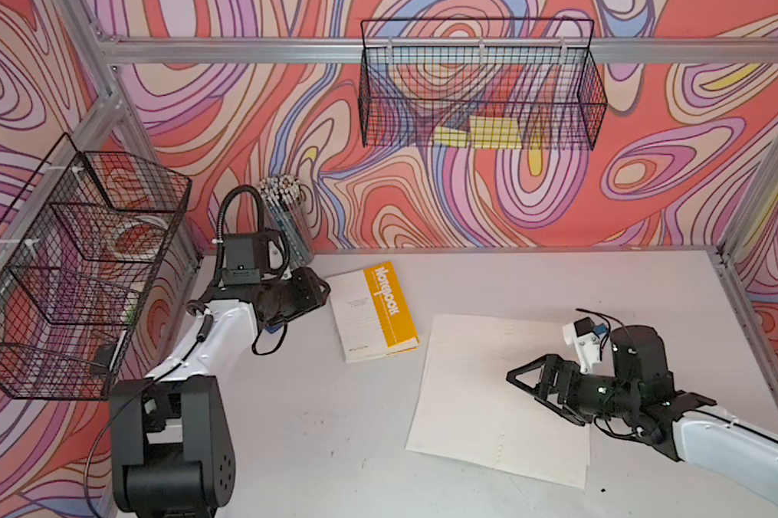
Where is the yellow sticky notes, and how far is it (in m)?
(479, 132), 0.837 m
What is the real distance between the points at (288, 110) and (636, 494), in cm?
88.2
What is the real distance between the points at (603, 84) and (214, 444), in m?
0.863
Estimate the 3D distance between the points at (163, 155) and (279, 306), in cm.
46.5
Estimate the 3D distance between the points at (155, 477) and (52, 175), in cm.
53.2
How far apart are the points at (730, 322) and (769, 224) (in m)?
0.214
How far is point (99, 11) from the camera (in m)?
0.864
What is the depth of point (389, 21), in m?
0.899
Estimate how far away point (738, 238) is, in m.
1.220
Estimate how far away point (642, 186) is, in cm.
114.4
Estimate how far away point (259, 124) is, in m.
1.028
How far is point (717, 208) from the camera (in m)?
1.190
